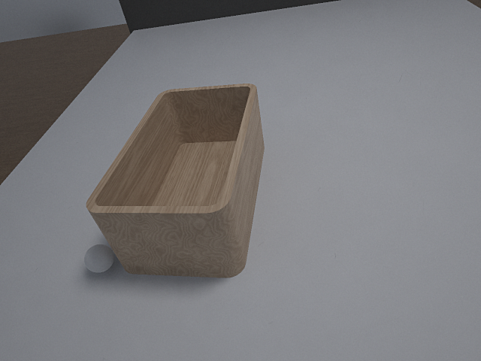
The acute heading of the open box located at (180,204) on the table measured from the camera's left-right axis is 81°.
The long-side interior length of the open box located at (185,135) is 18.4 cm.
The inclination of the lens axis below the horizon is 40°.
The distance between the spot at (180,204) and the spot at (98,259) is 9.5 cm.
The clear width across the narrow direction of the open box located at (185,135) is 10.1 cm.
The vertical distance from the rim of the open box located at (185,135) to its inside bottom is 7.2 cm.
